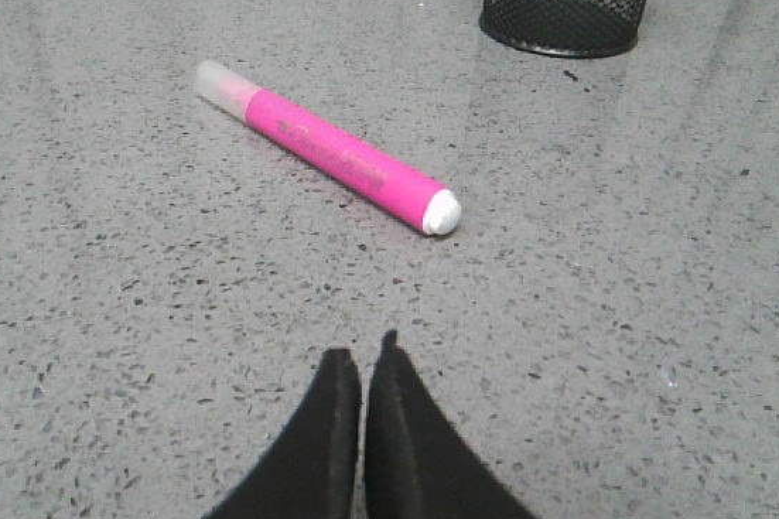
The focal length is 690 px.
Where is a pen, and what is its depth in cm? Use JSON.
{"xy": [417, 200], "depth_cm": 21.8}
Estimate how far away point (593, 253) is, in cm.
21.9
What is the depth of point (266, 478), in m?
0.07
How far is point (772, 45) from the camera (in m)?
0.36
